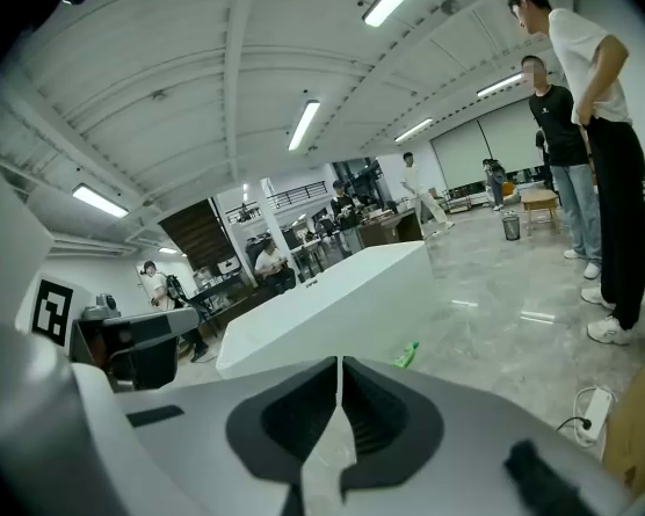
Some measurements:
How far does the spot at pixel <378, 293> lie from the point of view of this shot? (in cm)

Approximately 94cm

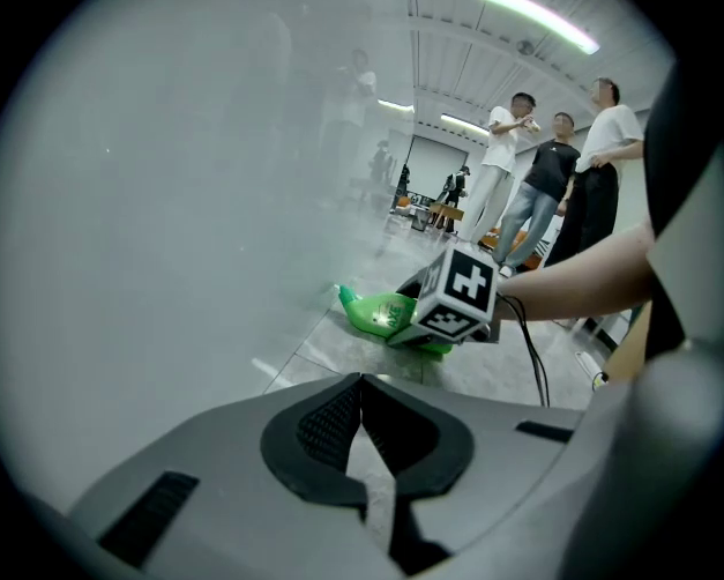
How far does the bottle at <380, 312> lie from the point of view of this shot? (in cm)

Approximately 30cm

